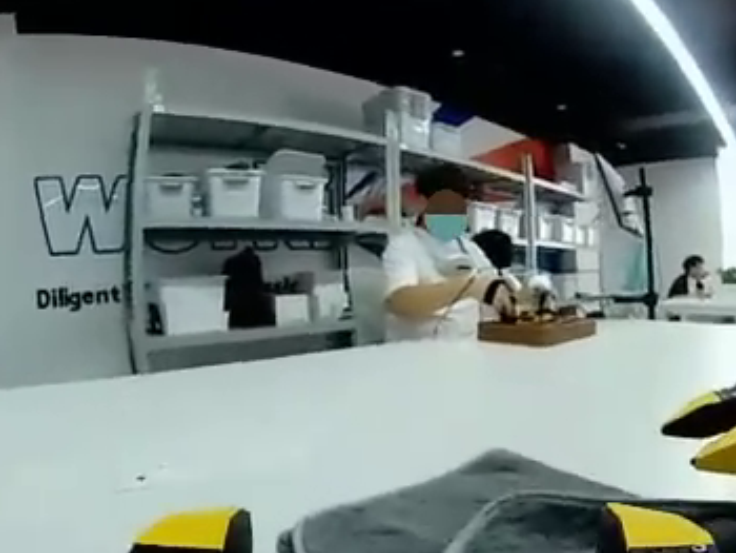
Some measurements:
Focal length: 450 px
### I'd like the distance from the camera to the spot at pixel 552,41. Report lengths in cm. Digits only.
290.1

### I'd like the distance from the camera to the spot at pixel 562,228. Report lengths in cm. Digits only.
398.1

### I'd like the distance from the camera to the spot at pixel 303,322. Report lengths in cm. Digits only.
253.0

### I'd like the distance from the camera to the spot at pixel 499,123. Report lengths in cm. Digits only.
451.9

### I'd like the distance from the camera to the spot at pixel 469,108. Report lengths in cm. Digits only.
410.1

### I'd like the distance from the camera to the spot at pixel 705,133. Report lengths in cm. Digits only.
426.7

